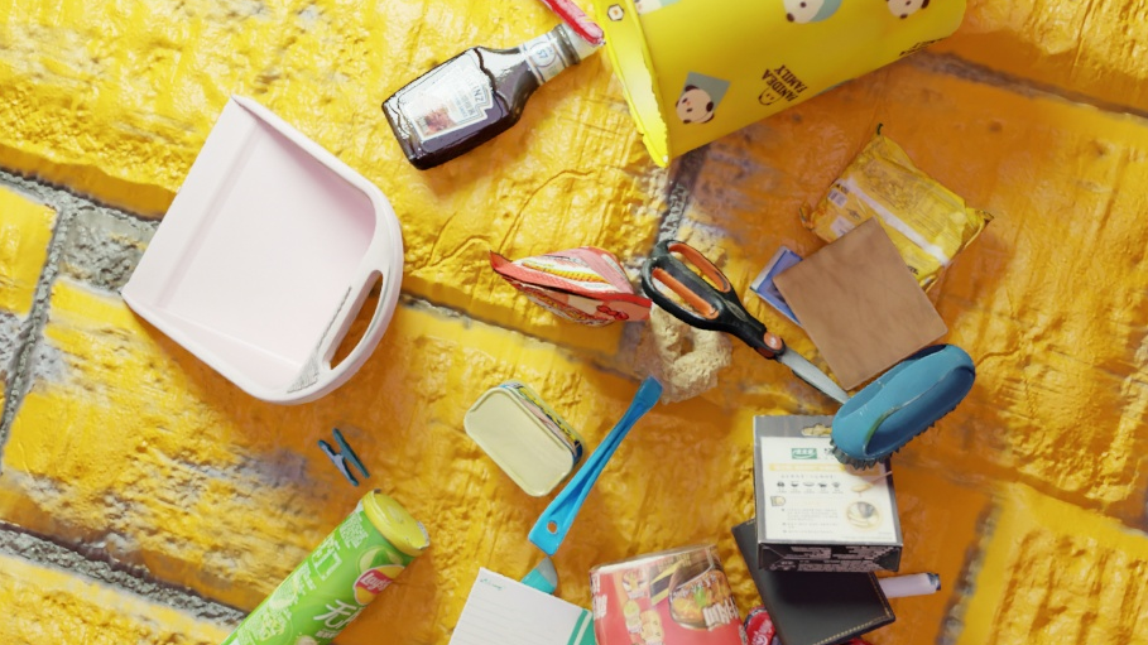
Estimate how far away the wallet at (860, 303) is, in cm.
96.5
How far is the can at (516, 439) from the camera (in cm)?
98.9
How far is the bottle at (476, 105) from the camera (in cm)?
102.2
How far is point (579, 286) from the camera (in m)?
0.890
